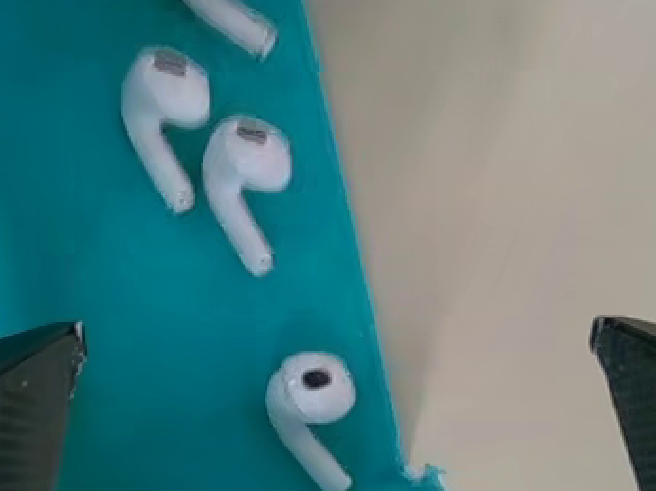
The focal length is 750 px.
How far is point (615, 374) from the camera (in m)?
0.098
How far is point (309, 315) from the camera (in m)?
0.185
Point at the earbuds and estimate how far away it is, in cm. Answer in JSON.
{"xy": [311, 410], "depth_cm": 17.1}
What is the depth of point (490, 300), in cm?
20.1
